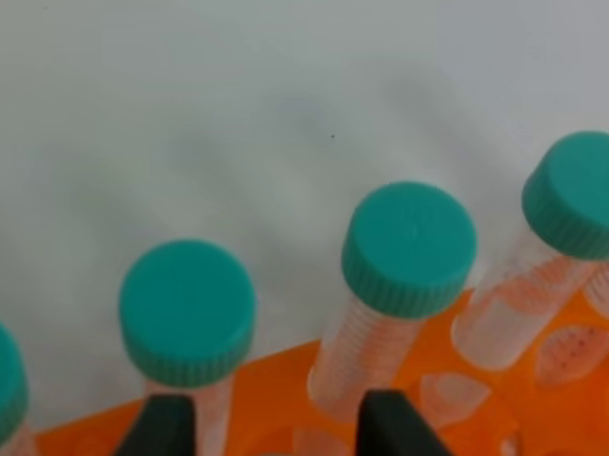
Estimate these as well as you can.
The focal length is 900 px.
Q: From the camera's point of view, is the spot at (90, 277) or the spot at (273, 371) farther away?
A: spot at (90, 277)
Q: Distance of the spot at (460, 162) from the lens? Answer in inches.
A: 11
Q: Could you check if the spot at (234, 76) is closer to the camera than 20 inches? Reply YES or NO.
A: YES
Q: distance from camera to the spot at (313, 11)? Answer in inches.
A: 13
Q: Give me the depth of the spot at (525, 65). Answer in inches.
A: 13
